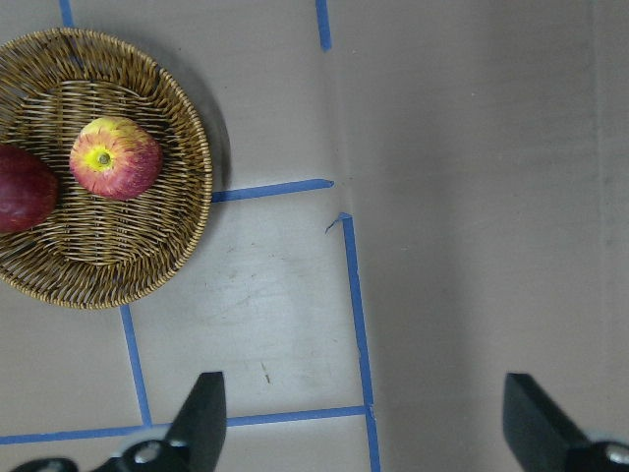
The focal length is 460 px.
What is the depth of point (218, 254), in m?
0.453
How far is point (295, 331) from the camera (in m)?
0.466
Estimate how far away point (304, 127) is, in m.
0.427
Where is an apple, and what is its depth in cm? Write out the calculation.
Position in the image: (114, 154)
Edge pixels: (98, 194), (134, 122)
Span in the image = √((134 − 98)² + (194 − 122)²) = 80 px
Real span ≈ 6.7 cm
Distance = focal length × real span / span in the image = 460 × 6.7 / 80 = 38.5 cm
